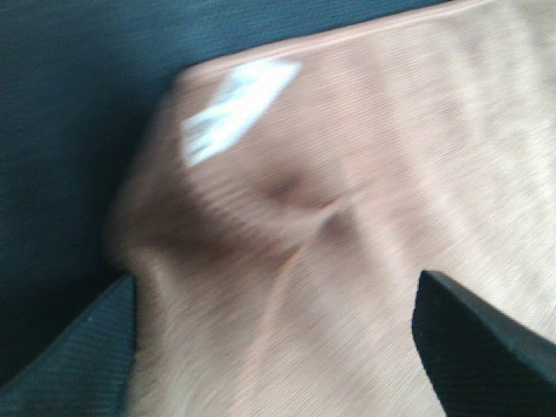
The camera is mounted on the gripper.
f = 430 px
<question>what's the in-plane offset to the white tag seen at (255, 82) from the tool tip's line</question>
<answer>0.6cm left, then 5.5cm up</answer>
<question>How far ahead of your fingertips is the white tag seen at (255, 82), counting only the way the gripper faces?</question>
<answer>4.1cm</answer>
